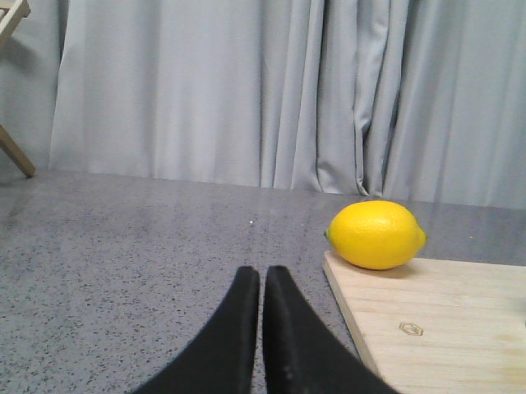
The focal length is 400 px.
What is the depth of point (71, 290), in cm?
34.7
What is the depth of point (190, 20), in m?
0.686
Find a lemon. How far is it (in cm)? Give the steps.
Location: (376, 233)
Endpoints: (345, 259), (407, 210)
Apparent size = sqrt((407 - 345)**2 + (259 - 210)**2) = 79 px
Real size ~ 7.5 cm
Distance from the camera = focal length * real size / apparent size = 400 * 7.5 / 79 = 38.0 cm
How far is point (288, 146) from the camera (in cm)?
73.6
